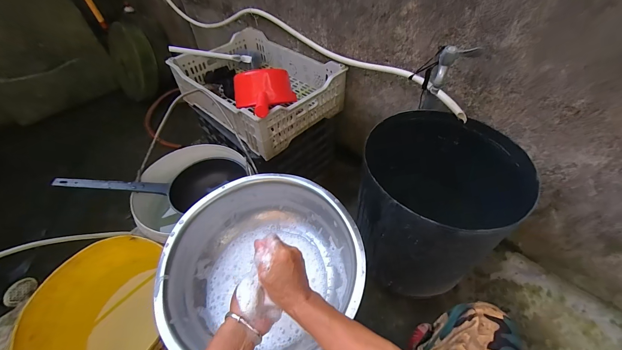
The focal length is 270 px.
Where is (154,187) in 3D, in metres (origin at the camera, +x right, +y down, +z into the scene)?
(-0.410, 0.034, 0.717)

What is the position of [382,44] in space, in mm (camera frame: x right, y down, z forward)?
(211, -387, 808)

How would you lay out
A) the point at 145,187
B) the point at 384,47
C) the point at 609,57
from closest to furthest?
the point at 609,57 < the point at 145,187 < the point at 384,47

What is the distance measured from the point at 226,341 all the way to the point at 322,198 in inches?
11.67

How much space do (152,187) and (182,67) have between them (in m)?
0.550

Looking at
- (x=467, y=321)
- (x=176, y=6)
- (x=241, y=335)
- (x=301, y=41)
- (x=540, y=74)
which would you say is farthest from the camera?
(x=176, y=6)

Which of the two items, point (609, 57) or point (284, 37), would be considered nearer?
point (609, 57)

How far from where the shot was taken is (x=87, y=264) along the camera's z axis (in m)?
0.625

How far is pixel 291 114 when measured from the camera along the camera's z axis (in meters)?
0.844

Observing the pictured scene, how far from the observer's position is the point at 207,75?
1117mm

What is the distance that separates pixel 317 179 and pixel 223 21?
0.851 meters

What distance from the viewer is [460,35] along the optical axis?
658 millimetres

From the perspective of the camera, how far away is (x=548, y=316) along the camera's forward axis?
2.623ft

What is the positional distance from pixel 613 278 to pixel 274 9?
1.344 meters

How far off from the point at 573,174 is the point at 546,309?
1.401 feet

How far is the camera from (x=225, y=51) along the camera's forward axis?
114.9 centimetres

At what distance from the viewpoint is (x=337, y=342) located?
12.82 inches

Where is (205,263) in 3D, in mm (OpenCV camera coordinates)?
(-221, 186, 573)

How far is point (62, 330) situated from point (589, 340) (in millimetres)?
1307

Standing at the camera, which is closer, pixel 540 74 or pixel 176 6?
pixel 540 74

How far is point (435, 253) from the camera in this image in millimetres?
582

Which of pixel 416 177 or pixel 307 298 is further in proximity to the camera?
pixel 416 177

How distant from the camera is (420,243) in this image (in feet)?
1.849
